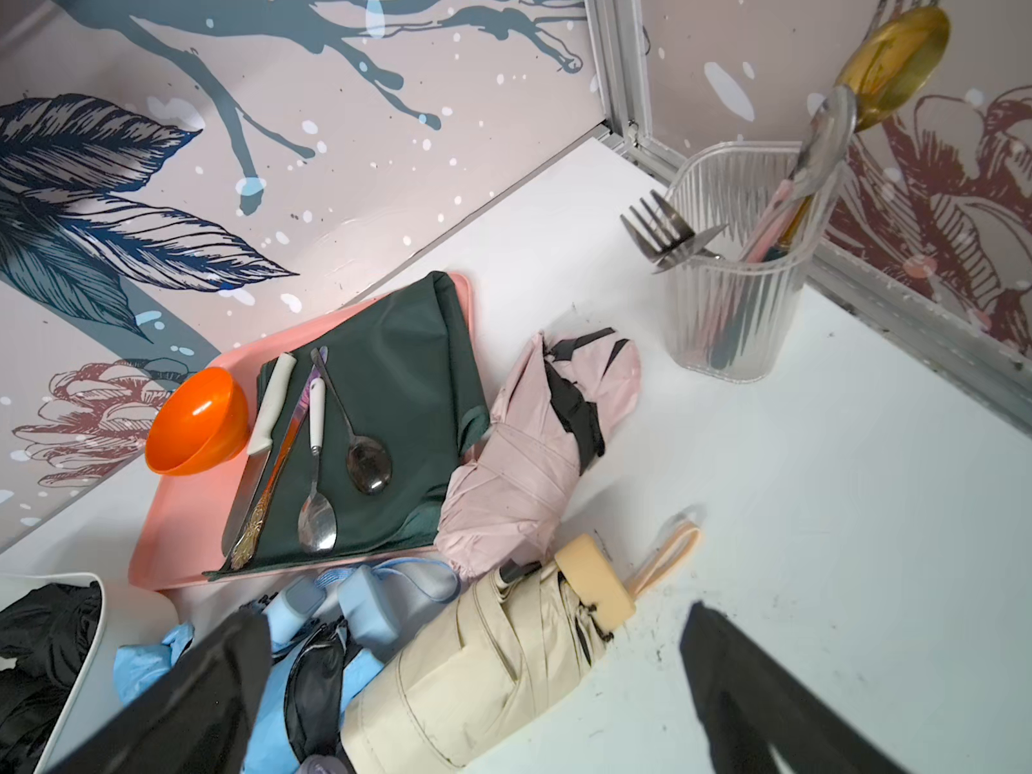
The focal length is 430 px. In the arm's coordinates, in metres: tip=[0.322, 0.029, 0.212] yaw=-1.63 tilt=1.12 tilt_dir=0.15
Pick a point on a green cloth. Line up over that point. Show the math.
Green cloth: at (402, 364)
Going straight down, the gripper lands at: (609, 682)
Offset right in the picture ≈ -0.150 m
Offset up in the picture ≈ 0.241 m
Picture right, in the arm's axes = (cos(yaw), sin(yaw)) = (cos(-1.63), sin(-1.63)) = (-0.059, -0.998)
Picture up, in the arm's axes = (-sin(yaw), cos(yaw)) = (0.998, -0.059)
Move = offset right × picture right + offset up × picture up = -0.150 × (-0.059, -0.998) + 0.241 × (0.998, -0.059) = (0.249, 0.135) m
New position = tip + move = (0.322, 0.029) + (0.249, 0.135) = (0.571, 0.164) m
Distance to move = √(0.249² + 0.135²) = 0.283 m
Lined up before the move (within 0.02 m)? 0.283 ≥ 0.02, so no
